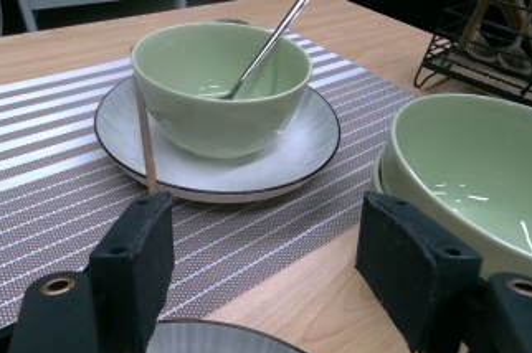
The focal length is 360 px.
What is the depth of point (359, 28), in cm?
51.2
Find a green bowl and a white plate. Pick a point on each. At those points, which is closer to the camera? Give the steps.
Green bowl: pixel (190, 58), depth ≈ 28.5 cm
White plate: pixel (251, 177), depth ≈ 25.7 cm
Compare the depths: 25.7 < 28.5
Closer to the camera: white plate
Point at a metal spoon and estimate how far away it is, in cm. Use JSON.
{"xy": [288, 20], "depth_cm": 27.1}
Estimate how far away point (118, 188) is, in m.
0.25
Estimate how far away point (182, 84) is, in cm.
28.8
